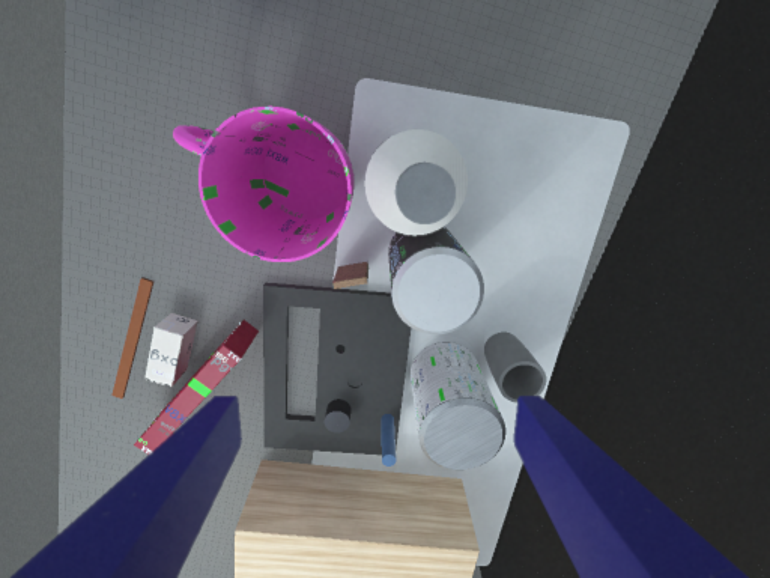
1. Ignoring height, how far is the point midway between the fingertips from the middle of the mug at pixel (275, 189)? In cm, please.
8.3
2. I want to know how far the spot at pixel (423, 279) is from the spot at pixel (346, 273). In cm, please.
11.3
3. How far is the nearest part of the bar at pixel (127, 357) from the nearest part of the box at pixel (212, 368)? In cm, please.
4.3
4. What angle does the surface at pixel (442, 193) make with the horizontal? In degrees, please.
0
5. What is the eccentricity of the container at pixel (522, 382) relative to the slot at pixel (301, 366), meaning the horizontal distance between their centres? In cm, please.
21.4
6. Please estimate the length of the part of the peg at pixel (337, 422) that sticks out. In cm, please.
2.2
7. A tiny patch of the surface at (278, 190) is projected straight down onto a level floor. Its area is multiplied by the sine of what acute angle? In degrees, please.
89
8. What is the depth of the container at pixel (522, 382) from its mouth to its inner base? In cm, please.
6.4
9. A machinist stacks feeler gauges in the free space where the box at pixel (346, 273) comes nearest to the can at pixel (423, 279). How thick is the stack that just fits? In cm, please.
2.1
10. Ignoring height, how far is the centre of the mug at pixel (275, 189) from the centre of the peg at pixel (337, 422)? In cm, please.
24.9
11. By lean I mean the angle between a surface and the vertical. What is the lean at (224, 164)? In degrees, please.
2
